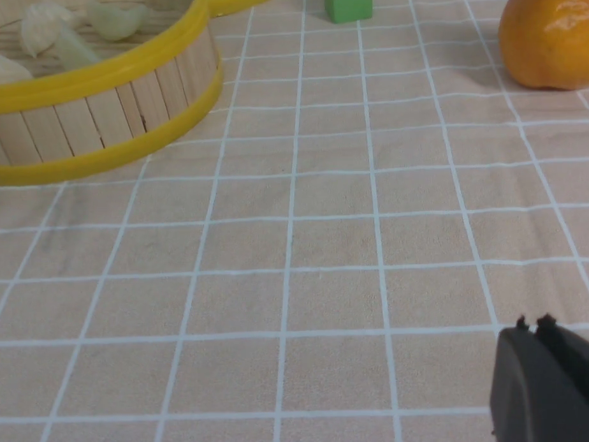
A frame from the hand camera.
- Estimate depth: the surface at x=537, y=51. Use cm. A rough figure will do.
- Depth: 37 centimetres.
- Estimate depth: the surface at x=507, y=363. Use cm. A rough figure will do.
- Depth: 10 centimetres.
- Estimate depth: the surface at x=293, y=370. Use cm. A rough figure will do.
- Depth: 25 centimetres.
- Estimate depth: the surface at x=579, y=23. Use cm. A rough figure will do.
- Depth: 36 centimetres.
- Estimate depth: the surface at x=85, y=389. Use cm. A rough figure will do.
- Depth: 26 centimetres.
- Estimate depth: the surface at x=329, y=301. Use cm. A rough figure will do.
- Depth: 28 centimetres.
